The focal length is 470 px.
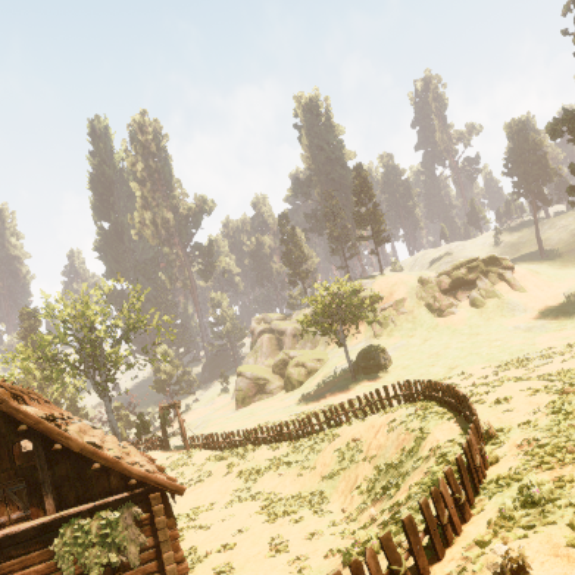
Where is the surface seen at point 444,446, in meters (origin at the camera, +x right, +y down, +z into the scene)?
(5.42, 5.47, 15.11)

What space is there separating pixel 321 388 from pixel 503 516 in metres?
39.8

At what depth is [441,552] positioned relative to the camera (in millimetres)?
8684

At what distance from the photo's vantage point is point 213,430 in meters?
45.3

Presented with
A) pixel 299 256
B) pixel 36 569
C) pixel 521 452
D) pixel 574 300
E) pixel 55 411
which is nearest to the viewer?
pixel 521 452

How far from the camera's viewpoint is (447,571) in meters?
7.89

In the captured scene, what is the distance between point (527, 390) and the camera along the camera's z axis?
1730cm

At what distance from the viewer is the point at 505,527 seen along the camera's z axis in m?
8.33

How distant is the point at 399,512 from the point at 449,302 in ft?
148

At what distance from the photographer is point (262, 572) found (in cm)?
1466

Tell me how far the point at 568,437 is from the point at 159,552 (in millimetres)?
12645

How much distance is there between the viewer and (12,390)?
15.6 meters

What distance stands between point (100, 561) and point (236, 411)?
45.7 meters

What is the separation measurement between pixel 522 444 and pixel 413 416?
7.00 m

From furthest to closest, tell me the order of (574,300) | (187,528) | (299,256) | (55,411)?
(299,256), (574,300), (187,528), (55,411)

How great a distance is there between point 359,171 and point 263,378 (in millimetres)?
32774

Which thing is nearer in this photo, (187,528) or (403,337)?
(187,528)

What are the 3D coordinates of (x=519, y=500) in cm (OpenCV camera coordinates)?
(493, 453, 907)

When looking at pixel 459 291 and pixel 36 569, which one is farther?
pixel 459 291

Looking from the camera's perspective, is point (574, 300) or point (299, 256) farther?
point (299, 256)

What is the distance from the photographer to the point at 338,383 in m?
46.3

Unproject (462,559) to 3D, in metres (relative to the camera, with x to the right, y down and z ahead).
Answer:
(3.34, 5.20, 8.19)

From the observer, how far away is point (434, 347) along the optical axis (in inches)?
1830
